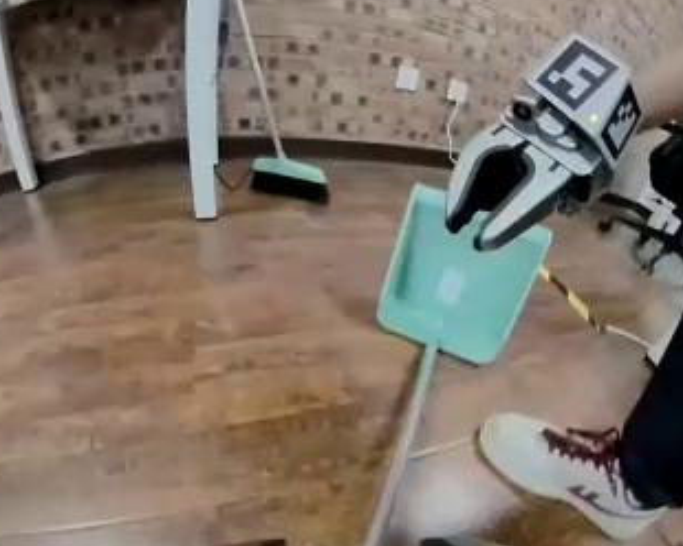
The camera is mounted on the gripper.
In terms of distance to the camera, between the surface at (384,161) and the surface at (51,214) the larger belongs to the surface at (384,161).
Comparing the surface at (243,481) with the surface at (397,137), the nearer to the camera is the surface at (243,481).
The distance from the camera to the surface at (551,390) is 52 cm.
The surface at (36,353) lies at roughly 43 cm from the camera.
